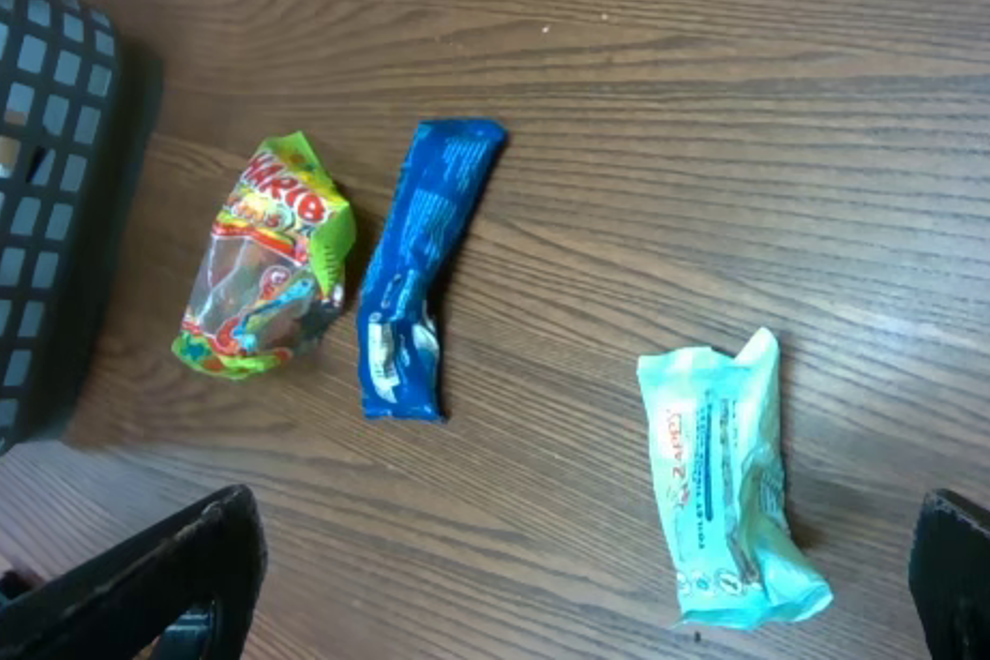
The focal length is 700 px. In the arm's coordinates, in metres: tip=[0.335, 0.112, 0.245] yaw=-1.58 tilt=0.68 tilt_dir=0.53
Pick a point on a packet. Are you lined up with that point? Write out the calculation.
Packet: at (748, 583)
Where the gripper would land if lowered vertically: (785, 418)
Error right in the image ~ -0.013 m
Error up in the image ~ -0.064 m
Image right, in the arm's axes = (cos(yaw), sin(yaw)) = (cos(-1.58), sin(-1.58)) = (-0.009, -1.000)
Image up, in the arm's axes = (-sin(yaw), cos(yaw)) = (1.000, -0.009)
Move = error right * image right + error up * image up = -0.013 * (-0.009, -1.000) + (-0.064) * (1.000, -0.009) = (-0.064, 0.014) m
Target = tip + move = (0.335, 0.112) + (-0.064, 0.014) = (0.271, 0.126) m
Length of the move = sqrt((-0.064)**2 + 0.014**2) = 0.066 m
Lined up (within 0.02 m)? 0.066 >= 0.02, so no
